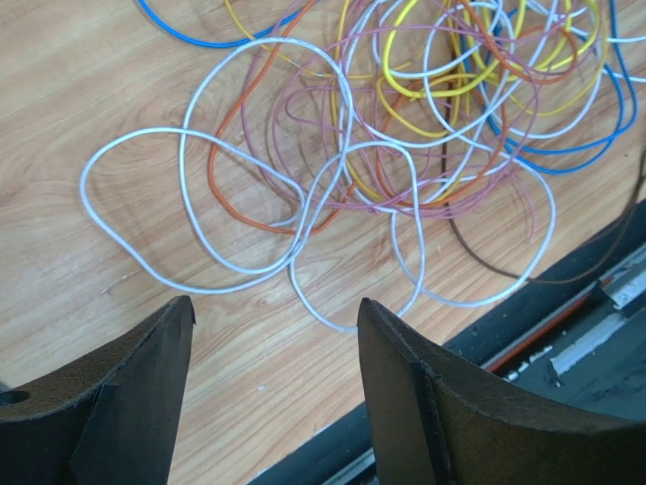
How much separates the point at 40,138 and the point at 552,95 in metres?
0.259

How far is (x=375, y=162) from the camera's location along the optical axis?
0.235 m

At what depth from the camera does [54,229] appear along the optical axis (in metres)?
0.191

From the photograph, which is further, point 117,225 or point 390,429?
point 117,225

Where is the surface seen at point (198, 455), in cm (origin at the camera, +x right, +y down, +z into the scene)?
(-5.9, 10.1, 22.0)

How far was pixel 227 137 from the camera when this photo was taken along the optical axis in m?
0.215

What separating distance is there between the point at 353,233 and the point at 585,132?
152mm

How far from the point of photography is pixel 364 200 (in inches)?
9.25

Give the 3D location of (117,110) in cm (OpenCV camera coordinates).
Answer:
(-8.8, -5.6, 19.7)

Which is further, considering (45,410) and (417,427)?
(417,427)

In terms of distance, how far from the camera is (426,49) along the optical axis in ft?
0.740

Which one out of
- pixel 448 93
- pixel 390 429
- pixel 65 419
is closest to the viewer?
pixel 65 419

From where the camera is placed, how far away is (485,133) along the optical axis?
0.858 feet

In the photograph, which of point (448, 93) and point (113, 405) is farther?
point (448, 93)

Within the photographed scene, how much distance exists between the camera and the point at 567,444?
1.79 inches

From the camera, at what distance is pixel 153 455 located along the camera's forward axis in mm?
98

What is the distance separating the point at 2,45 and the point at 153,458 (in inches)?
6.93

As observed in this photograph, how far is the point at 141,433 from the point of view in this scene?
90 mm

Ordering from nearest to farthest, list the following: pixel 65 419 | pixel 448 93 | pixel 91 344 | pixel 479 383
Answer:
pixel 65 419, pixel 479 383, pixel 91 344, pixel 448 93

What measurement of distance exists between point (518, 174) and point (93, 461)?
0.847 ft

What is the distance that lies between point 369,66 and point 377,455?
0.595ft

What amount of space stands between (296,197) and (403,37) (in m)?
0.096

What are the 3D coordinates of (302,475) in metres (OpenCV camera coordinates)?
(-0.011, 0.121, 0.244)
